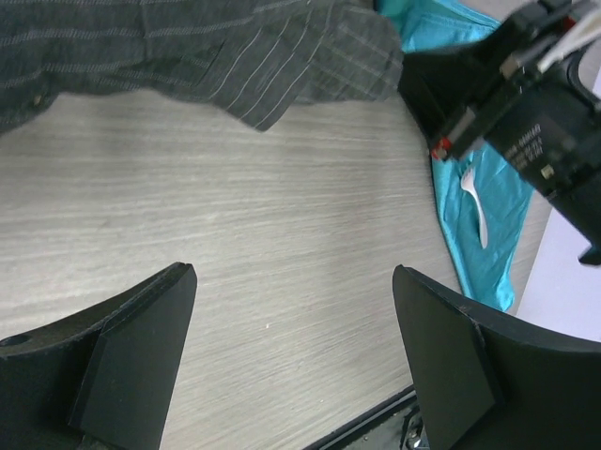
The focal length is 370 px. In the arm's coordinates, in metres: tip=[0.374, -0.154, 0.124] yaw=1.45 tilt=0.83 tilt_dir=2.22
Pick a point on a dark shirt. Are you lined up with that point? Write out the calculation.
Dark shirt: pixel (235, 56)
Where the gripper would land if lowered straight down: (185, 210)
Gap right in the picture: about 0.010 m
Gap up in the picture: about 0.085 m
Picture right, in the arm's axes = (cos(yaw), sin(yaw)) = (cos(1.45), sin(1.45)) = (0.121, 0.993)
Picture up, in the arm's axes = (-sin(yaw), cos(yaw)) = (-0.993, 0.121)
Move = gap right * picture right + gap up * picture up = 0.010 * (0.121, 0.993) + 0.085 * (-0.993, 0.121) = (-0.083, 0.020) m
Target = tip + move = (0.374, -0.154) + (-0.083, 0.020) = (0.291, -0.134) m
Distance to move = sqrt((-0.083)^2 + 0.020^2) = 0.085 m
Lined up (within 0.02 m)? 0.085 >= 0.02, so no
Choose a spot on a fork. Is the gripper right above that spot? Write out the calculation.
Fork: pixel (476, 202)
Where the gripper would land if lowered straight down: (185, 210)
Gap right in the picture: about 0.375 m
Gap up in the picture: about -0.056 m, after correcting for the viewing angle (in raw pixels, the point is above the landing spot)
Picture right, in the arm's axes = (cos(yaw), sin(yaw)) = (cos(1.45), sin(1.45)) = (0.121, 0.993)
Picture up, in the arm's axes = (-sin(yaw), cos(yaw)) = (-0.993, 0.121)
Move = gap right * picture right + gap up * picture up = 0.375 * (0.121, 0.993) + (-0.056) * (-0.993, 0.121) = (0.101, 0.366) m
Target = tip + move = (0.374, -0.154) + (0.101, 0.366) = (0.475, 0.212) m
Distance to move = sqrt(0.101^2 + 0.366^2) = 0.380 m
Lined up (within 0.02 m)? 0.380 >= 0.02, so no
